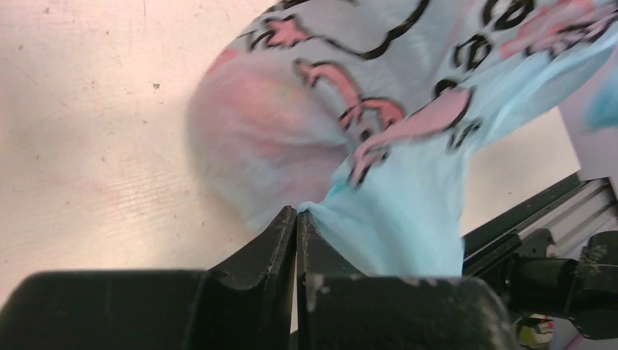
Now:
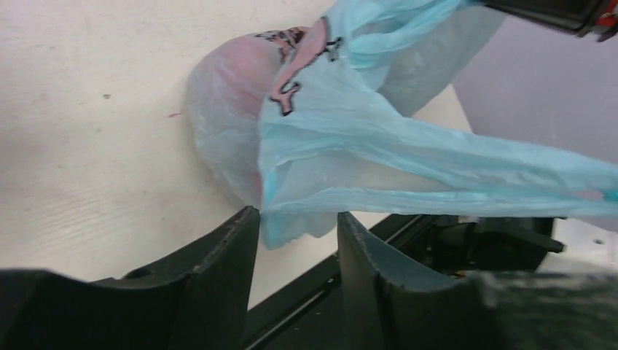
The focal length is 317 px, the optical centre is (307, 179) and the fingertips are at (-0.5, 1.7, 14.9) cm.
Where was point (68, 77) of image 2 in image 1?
[119, 64]
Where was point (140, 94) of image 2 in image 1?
[191, 84]
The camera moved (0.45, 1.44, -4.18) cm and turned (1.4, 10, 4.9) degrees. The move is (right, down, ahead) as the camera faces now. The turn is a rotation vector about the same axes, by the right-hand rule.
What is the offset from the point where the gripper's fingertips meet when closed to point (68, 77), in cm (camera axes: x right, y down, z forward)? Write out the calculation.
Match in image 1: (119, 64)
Lens distortion: small
With the camera's turn undone = (119, 64) rotated by (-1.4, -10, -4.9) degrees = (26, 79)
Shift in x = 26 − 68 = -42 px
Pixels from centre = 26 − 307 = -281 px
Depth = (focal length × move right − pixels from centre × move ahead) / shift = (317 × 0.45 − (-281) × (-4.18)) / (-42) = (142.65 − 1174.58) / (-42) = -1031.93 / (-42) = 24.6 cm
Right of the camera ≈ -18.9 cm
Down from the camera ≈ -8.0 cm
Offset = (right, down, depth) − fingertips = (-18.9, -8.0, 24.6) − (-0.5, 1.7, 14.9) = (-18.4, -9.7, 9.7) cm
Between the fingers? no
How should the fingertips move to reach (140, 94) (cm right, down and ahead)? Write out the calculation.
Match in image 1: (191, 84)
Lens distortion: small
With the camera's turn undone = (191, 84) rotated by (-1.4, -10, -4.9) degrees = (116, 98)
Shift in x = 116 − 140 = -24 px
Pixels from centre = 116 − 307 = -191 px
Depth = (focal length × move right − pixels from centre × move ahead) / shift = (317 × 0.45 − (-191) × (-4.18)) / (-24) = (142.65 − 798.38) / (-24) = -655.73 / (-24) = 27.3 cm
Right of the camera ≈ -14.6 cm
Down from the camera ≈ -7.4 cm
Offset = (right, down, depth) − fingertips = (-14.6, -7.4, 27.3) − (-0.5, 1.7, 14.9) = (-14.1, -9.1, 12.4) cm
Between the fingers? no
